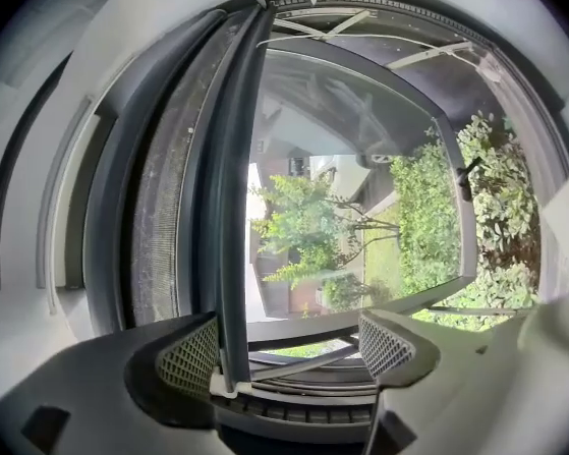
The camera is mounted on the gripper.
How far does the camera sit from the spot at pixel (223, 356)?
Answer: 7.1 centimetres
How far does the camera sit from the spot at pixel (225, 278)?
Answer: 7.8 centimetres
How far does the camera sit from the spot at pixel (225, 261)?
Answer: 8.0 centimetres
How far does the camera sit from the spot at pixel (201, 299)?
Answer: 8.0 centimetres
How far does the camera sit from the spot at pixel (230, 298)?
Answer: 7.7 centimetres
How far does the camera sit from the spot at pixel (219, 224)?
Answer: 8.4 centimetres
